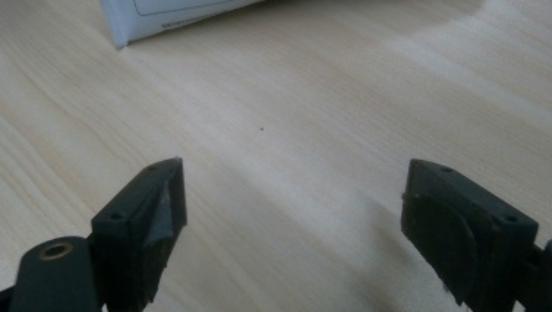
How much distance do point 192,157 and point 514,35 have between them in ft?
0.521

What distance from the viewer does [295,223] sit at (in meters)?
0.121

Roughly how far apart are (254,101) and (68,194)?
88 mm

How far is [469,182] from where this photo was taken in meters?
0.077

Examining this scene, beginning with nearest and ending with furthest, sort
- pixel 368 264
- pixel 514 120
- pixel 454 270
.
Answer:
1. pixel 454 270
2. pixel 368 264
3. pixel 514 120

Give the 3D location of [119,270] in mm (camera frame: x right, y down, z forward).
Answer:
(-31, 22, 61)

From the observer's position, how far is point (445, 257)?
3.06 inches

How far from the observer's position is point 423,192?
8.3 centimetres

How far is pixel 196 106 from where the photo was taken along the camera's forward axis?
0.473 ft

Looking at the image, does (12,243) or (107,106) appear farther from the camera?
(107,106)

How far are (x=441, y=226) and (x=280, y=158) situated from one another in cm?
6.8

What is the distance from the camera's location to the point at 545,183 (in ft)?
0.404

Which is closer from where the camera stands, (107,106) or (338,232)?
(338,232)

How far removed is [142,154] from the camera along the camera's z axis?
0.445ft

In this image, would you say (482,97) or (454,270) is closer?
(454,270)

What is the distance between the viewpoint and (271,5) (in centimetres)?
16.7

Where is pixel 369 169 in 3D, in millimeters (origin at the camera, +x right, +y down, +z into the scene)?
(37, 5, 129)

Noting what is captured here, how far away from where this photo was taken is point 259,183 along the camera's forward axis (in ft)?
0.420

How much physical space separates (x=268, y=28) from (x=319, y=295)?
0.125m

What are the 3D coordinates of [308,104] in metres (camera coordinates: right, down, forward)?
(0.014, -0.023, 0.142)

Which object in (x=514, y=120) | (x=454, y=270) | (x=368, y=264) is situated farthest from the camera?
(x=514, y=120)

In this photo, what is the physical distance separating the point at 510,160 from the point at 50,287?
15.1 cm

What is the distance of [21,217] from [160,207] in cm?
9.6
